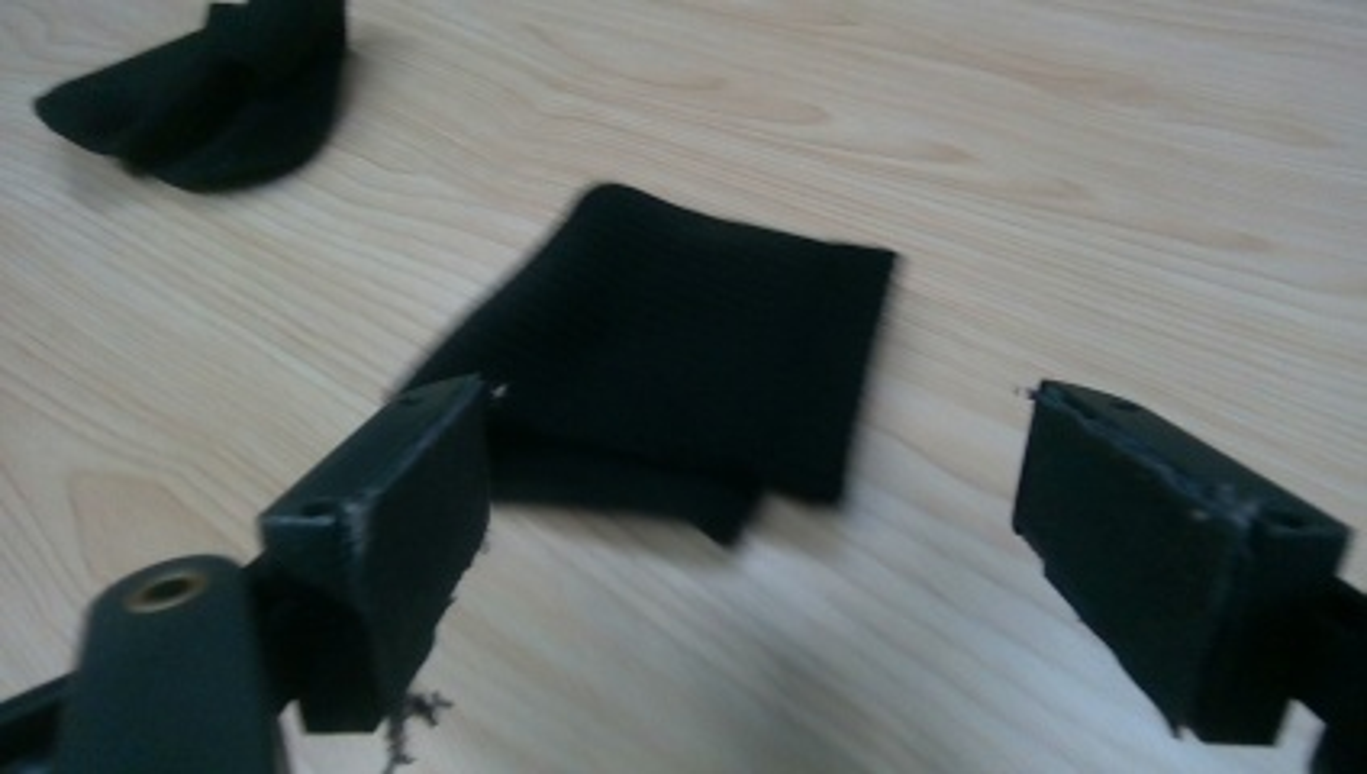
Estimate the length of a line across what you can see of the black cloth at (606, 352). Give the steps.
Actual size: about 9.9 cm
Edge pixels: (465, 320), (855, 409)
Size in pixels = sqrt((855 - 465)^2 + (409 - 320)^2) = 400 px
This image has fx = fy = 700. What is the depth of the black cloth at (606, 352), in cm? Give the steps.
Distance from the camera = focal length * actual size / size in pixels = 700 * 9.9 / 400 = 17.3 cm
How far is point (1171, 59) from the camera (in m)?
0.247
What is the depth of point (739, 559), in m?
0.151
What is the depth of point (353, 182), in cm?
23.7
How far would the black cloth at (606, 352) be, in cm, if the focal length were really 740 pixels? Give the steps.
Distance from the camera = focal length * actual size / size in pixels = 740 * 9.9 / 400 = 18.3 cm
